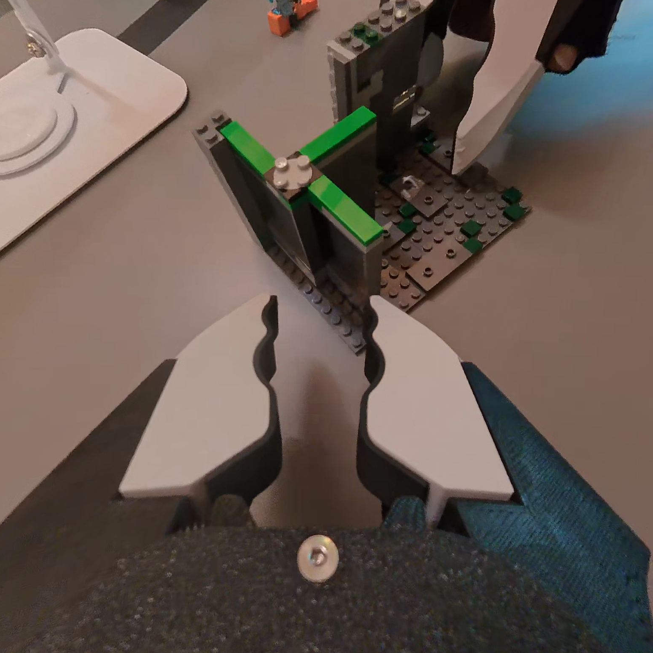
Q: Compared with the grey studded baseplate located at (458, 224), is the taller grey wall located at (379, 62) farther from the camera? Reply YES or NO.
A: NO
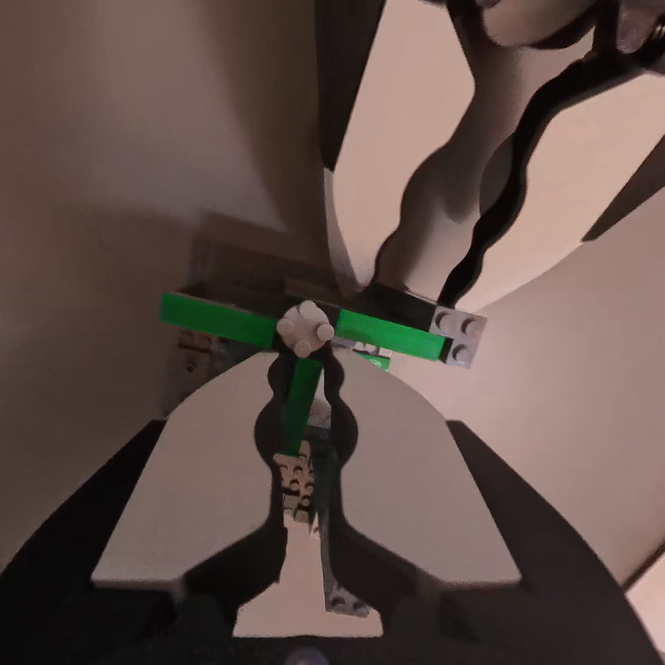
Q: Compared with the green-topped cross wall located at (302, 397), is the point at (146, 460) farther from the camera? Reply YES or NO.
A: NO
